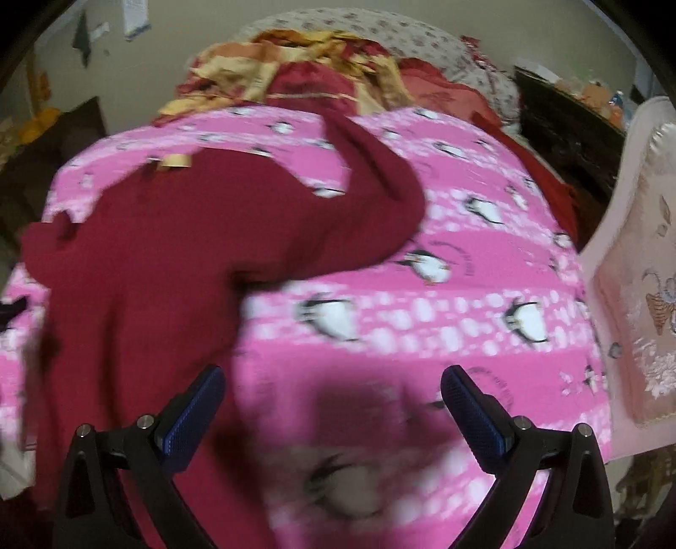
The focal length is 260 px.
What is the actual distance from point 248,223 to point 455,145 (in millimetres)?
346

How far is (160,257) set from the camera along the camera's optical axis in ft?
0.787

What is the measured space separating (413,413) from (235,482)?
0.461 ft

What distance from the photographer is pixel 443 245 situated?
0.840 ft

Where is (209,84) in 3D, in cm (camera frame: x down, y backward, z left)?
(-56.4, -48.0, 33.8)

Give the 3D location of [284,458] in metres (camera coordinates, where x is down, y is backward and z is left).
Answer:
(0.114, -0.148, 0.033)

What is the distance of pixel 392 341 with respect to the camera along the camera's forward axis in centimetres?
21.2

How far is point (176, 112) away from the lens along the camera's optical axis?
41.6cm

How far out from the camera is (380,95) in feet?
2.038

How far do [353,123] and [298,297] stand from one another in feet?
0.844

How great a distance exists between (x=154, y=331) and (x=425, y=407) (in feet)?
0.791

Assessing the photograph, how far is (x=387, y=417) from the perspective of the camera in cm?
17.3

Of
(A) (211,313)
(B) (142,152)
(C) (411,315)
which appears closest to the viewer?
(A) (211,313)

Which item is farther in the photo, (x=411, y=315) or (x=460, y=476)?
(x=411, y=315)

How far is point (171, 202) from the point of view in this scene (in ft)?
0.896

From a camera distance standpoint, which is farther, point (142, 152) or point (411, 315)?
point (142, 152)

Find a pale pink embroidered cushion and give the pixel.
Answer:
[638,262]

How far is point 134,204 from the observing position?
0.909ft
